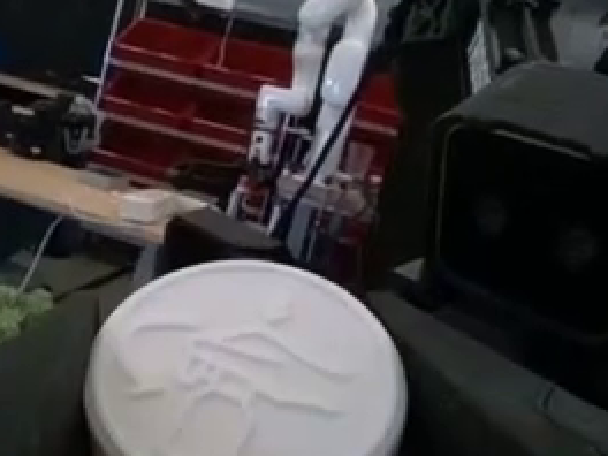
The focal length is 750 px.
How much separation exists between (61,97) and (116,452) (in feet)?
9.830

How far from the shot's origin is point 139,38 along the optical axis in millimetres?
4031

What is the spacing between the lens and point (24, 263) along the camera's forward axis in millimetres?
3016

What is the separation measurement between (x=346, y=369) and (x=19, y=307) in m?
0.471

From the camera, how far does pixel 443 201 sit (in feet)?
0.567

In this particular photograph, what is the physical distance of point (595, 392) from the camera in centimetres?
16.9

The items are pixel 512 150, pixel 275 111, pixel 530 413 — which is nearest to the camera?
pixel 530 413

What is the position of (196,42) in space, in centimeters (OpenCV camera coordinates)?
(-59.8, -102.6, 406.6)

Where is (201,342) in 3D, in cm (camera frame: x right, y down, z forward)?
(-1.3, 1.4, 9.0)

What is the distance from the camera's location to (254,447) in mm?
82

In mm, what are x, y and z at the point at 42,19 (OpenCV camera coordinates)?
(-1532, -1228, 4161)

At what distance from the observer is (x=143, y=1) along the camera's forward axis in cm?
421.1

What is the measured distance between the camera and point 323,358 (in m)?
0.091

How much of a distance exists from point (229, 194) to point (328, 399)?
7.959 feet

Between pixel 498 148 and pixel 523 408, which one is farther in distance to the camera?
pixel 498 148

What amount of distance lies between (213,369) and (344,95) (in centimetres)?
221.2

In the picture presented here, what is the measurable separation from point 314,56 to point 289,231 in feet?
1.771

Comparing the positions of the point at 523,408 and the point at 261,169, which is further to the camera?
the point at 261,169

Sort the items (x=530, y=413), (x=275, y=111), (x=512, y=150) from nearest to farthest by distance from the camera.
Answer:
(x=530, y=413)
(x=512, y=150)
(x=275, y=111)

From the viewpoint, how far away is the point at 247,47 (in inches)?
160.17

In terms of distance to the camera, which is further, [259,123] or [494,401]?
[259,123]

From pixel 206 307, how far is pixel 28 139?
2.885 m

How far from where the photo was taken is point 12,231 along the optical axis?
295.8 cm
